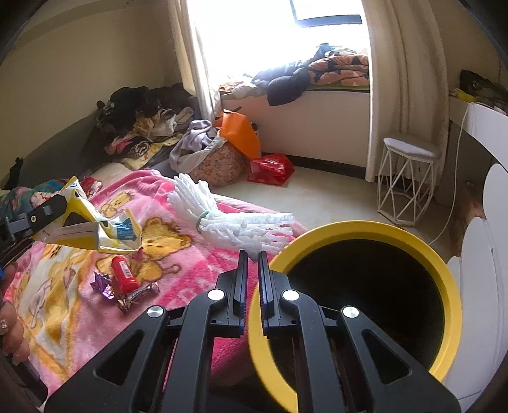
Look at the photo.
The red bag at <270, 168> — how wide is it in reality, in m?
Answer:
0.356 metres
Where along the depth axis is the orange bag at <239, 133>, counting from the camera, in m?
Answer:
1.413 metres
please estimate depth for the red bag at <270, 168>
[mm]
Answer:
1439 millimetres
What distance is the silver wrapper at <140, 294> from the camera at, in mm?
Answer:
236 millimetres
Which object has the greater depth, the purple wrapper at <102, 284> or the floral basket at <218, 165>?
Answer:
The floral basket
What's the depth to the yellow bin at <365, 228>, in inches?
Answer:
9.6 inches
